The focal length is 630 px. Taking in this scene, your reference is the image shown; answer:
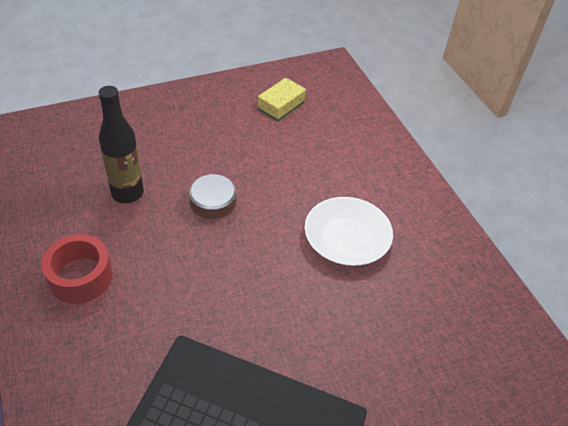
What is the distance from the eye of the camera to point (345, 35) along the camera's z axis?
8.481 ft

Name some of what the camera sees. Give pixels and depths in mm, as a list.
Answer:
- bottle [119, 149]: 1033 mm
- sponge [281, 99]: 1291 mm
- plate [349, 231]: 1116 mm

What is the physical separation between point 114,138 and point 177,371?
1.278 ft

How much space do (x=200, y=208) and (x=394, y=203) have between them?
0.359m

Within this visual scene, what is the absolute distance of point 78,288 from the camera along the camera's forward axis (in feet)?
3.153

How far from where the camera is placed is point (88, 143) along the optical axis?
122.9 cm

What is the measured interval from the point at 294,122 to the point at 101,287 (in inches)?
21.13

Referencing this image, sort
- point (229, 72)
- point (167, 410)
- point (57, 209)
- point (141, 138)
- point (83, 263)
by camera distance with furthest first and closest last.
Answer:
point (229, 72) > point (141, 138) > point (57, 209) > point (83, 263) > point (167, 410)

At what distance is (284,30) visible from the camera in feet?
8.489

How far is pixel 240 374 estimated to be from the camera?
916 mm

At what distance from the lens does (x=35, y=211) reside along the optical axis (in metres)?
1.108

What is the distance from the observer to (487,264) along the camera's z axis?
42.91 inches

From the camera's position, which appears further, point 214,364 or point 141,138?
point 141,138

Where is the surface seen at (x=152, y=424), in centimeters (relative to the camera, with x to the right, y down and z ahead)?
(-18.1, 29.1, 85.8)

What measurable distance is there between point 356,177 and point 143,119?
1.483 feet

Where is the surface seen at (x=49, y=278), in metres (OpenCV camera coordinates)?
(-0.363, 0.101, 0.961)

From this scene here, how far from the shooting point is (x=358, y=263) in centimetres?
104.7

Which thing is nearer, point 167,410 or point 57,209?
point 167,410
